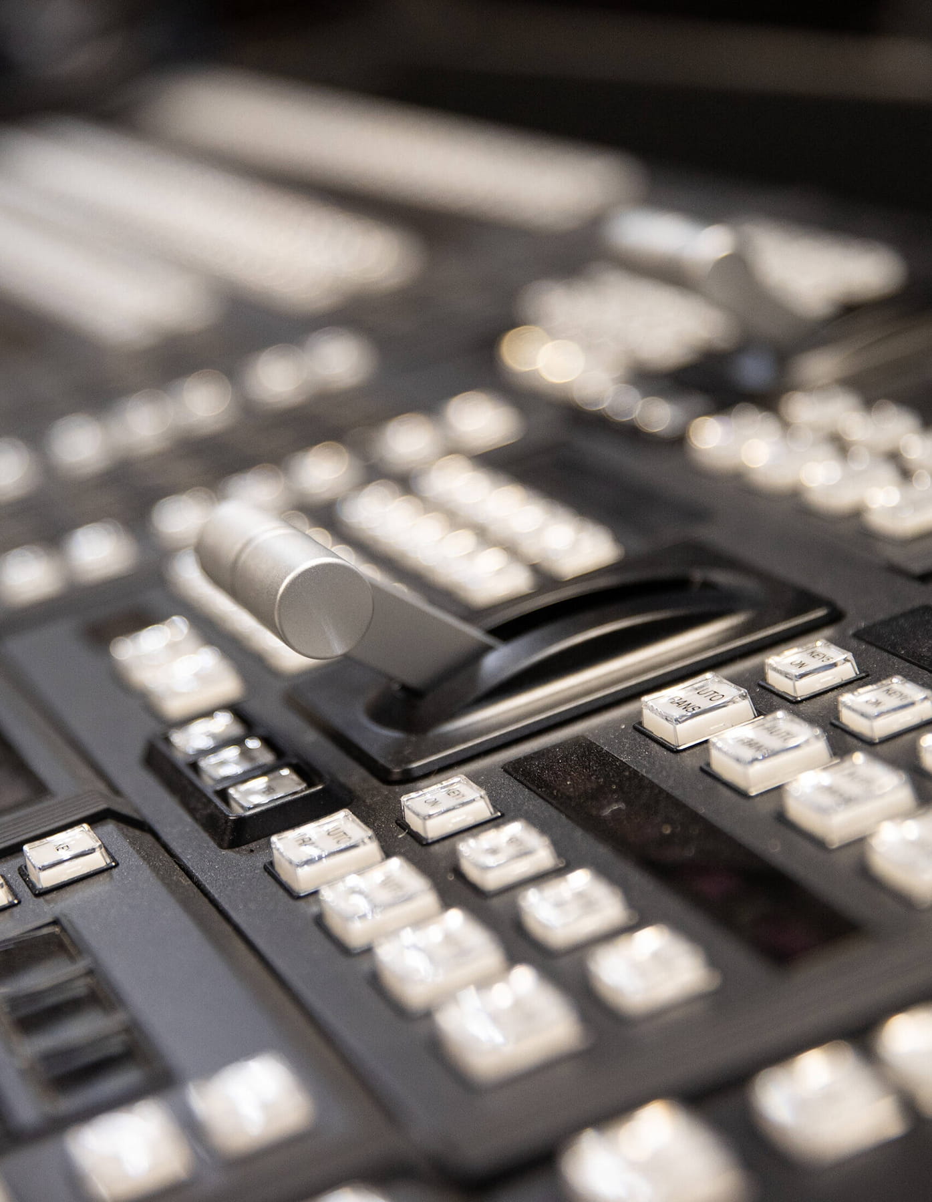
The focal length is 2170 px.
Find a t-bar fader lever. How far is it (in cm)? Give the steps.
Pixel: (331, 600)
Endpoints: (201, 535), (461, 665)
Span in pixels = √((461 − 201)² + (665 − 535)²) = 291 px
Actual span ≈ 4.7 cm
Depth = focal length × actual span ÷ span in pixels = 2170 × 4.7 ÷ 291 = 35.0 cm
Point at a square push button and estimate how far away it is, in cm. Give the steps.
Pixel: (848, 798)
Endpoints: (783, 811), (912, 786)
Span in pixels = √((912 − 783)² + (811 − 786)²) = 131 px
Actual span ≈ 1.9 cm
Depth = focal length × actual span ÷ span in pixels = 2170 × 1.9 ÷ 131 = 31.5 cm
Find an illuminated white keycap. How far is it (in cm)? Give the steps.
Pixel: (826, 1105)
Endpoints: (751, 1098), (904, 1112)
Span in pixels = √((904 − 751)² + (1112 − 1098)²) = 154 px
Actual span ≈ 1.9 cm
Depth = focal length × actual span ÷ span in pixels = 2170 × 1.9 ÷ 154 = 26.8 cm
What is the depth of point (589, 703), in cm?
36.2
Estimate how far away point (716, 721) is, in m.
0.343
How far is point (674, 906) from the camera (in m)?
0.306
